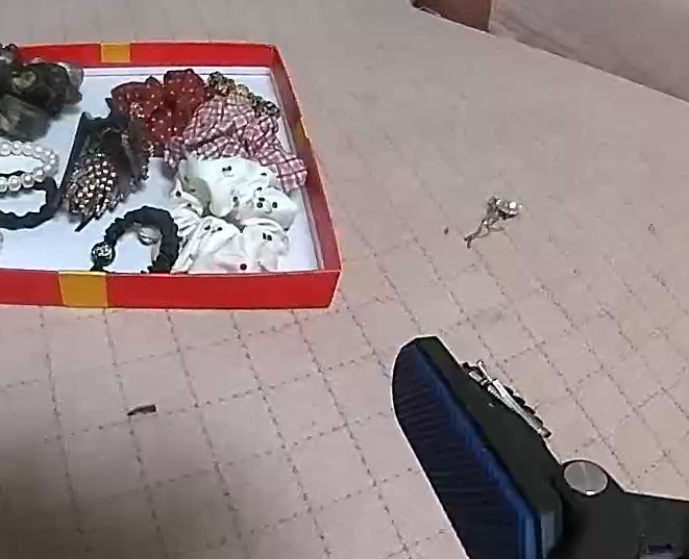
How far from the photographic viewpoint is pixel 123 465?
10.69 inches

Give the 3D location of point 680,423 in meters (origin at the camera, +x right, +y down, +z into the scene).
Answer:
(0.209, 0.093, 0.347)

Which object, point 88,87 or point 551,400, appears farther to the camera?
point 88,87

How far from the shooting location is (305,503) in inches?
11.00

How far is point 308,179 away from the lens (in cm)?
41.7

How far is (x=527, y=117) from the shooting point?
55.5 centimetres

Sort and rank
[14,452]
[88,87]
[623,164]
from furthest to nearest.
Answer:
[623,164]
[88,87]
[14,452]

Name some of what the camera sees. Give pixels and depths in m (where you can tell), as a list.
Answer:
- red tray (103, 287): 0.316 m
- metal hair clip (510, 395)
- pearl bracelet (8, 168)
- small trinket (491, 221): 0.443 m

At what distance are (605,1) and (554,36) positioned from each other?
0.253 ft

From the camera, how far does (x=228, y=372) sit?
1.053 feet

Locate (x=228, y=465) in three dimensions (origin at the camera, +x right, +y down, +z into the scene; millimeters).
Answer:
(-49, 87, 285)

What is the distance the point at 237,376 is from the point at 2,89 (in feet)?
0.873

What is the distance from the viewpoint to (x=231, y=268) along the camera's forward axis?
0.339 m

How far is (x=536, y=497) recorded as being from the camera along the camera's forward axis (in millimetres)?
84

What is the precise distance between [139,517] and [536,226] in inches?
12.77

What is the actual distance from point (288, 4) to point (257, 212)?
1.243 ft

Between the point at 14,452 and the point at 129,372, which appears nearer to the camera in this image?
the point at 14,452

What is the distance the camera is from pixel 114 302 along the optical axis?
0.324 meters
